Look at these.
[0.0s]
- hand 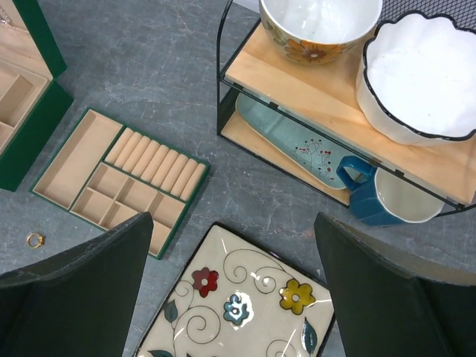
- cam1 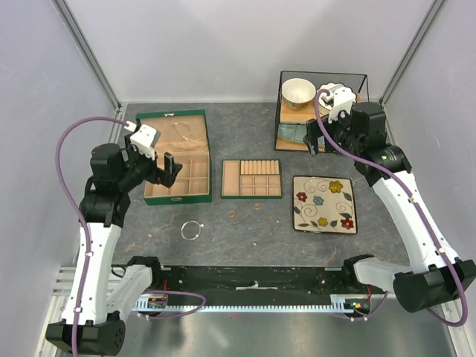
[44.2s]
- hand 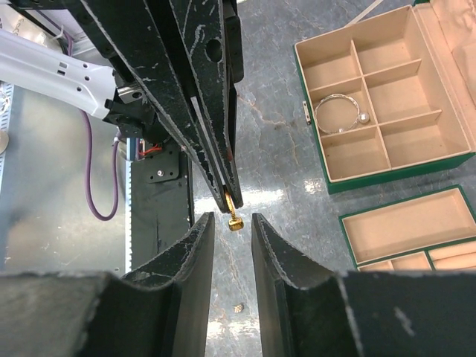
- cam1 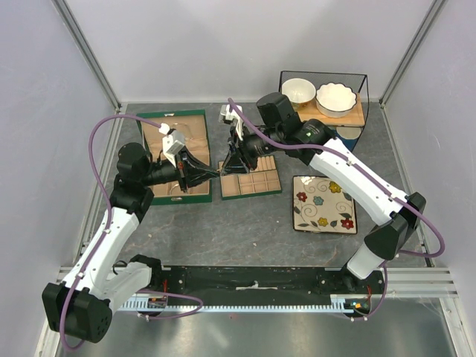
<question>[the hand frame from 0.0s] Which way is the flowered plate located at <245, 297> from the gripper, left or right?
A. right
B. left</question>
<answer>A.</answer>
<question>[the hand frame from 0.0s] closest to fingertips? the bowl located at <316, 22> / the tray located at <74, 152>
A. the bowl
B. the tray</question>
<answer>A.</answer>
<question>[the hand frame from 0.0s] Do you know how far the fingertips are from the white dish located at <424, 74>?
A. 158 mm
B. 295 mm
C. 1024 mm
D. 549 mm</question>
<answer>B.</answer>
